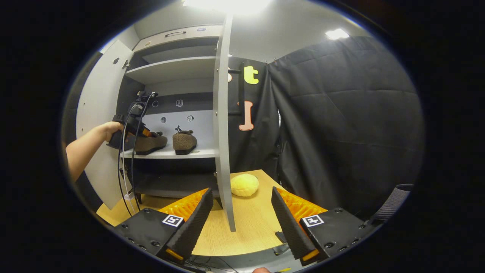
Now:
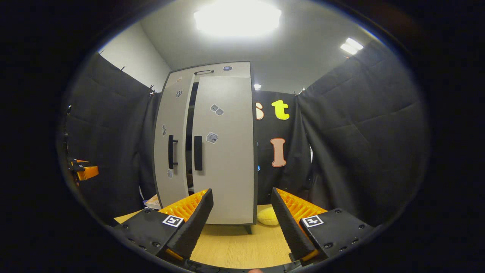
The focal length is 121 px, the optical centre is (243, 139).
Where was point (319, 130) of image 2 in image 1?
[289, 97]
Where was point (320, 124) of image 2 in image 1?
[290, 91]
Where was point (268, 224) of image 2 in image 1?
[241, 195]
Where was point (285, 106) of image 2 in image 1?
[255, 72]
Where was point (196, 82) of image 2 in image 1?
[166, 44]
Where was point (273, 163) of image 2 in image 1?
[240, 127]
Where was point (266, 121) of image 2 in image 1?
[234, 84]
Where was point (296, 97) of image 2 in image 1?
[268, 65]
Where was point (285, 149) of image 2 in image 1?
[252, 112]
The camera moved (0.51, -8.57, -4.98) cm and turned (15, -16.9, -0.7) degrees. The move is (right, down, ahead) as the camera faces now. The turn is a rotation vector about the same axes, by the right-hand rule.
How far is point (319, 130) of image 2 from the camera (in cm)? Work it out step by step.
In image 1: (289, 97)
Lens distortion: too large to triangulate
Estimated depth ≈ 92.0 cm
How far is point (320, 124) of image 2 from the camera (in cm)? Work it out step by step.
In image 1: (290, 91)
Lens distortion: too large to triangulate
Estimated depth ≈ 91.3 cm
